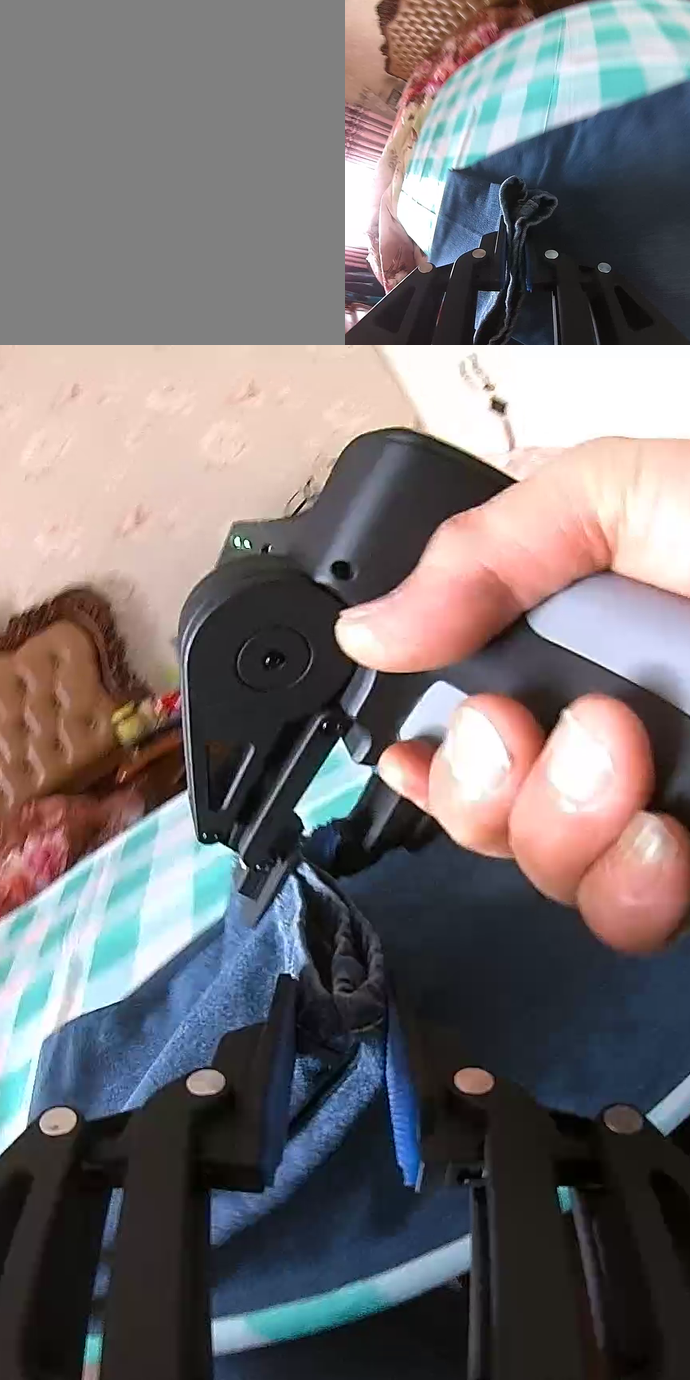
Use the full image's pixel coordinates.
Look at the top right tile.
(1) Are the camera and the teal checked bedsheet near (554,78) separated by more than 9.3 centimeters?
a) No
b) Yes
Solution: b
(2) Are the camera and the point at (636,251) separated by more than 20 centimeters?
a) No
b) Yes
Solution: a
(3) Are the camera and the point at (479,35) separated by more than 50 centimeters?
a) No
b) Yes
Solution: b
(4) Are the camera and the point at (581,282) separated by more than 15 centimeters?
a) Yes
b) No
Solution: b
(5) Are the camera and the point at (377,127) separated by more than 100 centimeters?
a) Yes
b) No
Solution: a
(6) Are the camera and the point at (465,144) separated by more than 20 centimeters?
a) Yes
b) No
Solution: a
